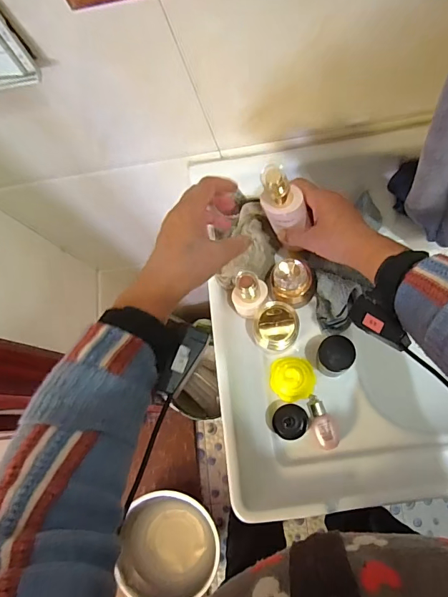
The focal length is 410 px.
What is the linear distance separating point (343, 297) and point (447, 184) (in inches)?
7.37

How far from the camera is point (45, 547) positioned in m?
0.260

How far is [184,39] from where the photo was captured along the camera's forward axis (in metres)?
0.431

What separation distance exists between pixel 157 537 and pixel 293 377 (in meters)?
0.983

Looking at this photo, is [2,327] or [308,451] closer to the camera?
[308,451]

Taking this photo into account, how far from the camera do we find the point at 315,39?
0.434 meters

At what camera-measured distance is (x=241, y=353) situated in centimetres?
56.3

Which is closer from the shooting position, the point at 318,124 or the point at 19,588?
the point at 19,588

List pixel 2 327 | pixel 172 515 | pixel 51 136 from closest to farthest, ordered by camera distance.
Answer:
pixel 51 136, pixel 2 327, pixel 172 515

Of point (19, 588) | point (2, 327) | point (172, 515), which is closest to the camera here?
point (19, 588)

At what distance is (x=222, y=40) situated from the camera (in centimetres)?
43.8

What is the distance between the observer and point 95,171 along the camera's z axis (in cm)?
61.1

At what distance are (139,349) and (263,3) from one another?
1.064 feet

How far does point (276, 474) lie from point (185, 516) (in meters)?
0.870

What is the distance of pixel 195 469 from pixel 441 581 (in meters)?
1.169

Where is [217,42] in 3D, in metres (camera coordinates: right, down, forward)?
(0.002, -0.238, 0.440)

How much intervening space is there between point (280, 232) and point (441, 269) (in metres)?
0.232

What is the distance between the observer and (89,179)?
2.056 ft

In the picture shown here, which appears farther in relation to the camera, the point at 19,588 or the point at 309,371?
the point at 309,371

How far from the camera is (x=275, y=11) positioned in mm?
411

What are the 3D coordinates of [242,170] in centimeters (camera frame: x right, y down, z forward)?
(3.5, -16.7, 59.7)

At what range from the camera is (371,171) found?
1.889 ft

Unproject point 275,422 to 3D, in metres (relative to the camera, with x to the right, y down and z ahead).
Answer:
(0.070, 0.162, 0.500)
